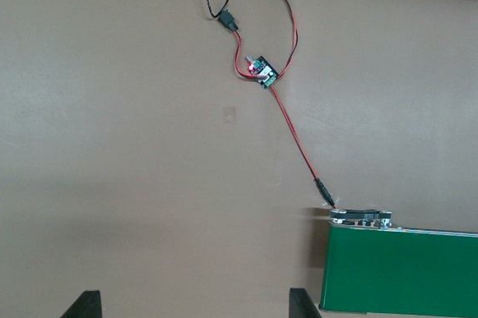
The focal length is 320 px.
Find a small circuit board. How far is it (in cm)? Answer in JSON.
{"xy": [259, 66], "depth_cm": 56.1}
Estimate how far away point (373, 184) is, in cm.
60.2
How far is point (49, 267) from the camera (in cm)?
59.8
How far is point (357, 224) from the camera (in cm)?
54.9
